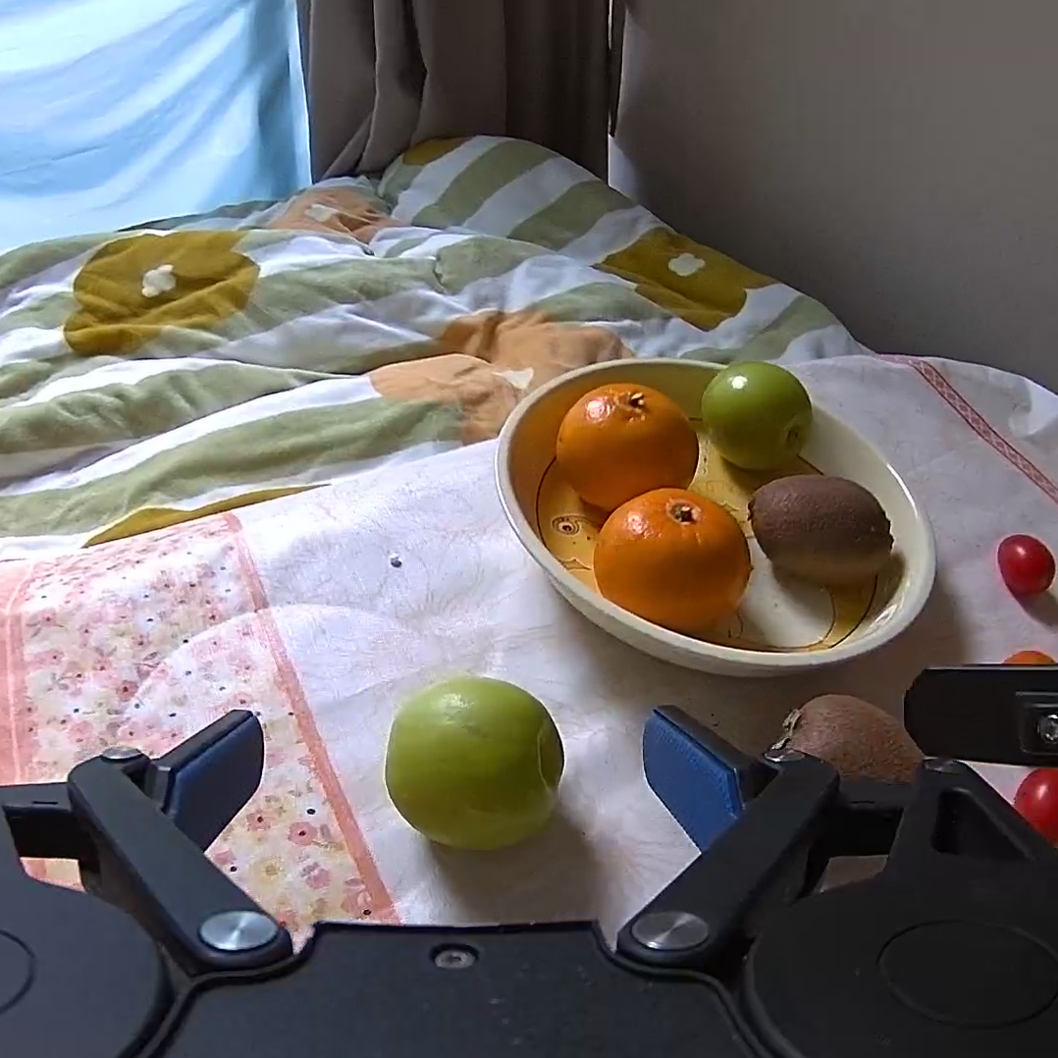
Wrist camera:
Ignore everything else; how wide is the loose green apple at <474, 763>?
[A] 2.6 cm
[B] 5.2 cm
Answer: B
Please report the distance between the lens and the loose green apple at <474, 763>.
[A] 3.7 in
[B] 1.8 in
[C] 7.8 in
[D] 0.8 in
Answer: C
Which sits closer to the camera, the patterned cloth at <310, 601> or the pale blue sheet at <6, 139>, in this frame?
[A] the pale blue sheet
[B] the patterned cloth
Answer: B
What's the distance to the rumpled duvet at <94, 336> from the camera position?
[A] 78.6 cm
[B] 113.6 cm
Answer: A
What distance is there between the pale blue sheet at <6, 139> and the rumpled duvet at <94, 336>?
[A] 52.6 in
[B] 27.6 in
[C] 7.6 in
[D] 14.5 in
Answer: B
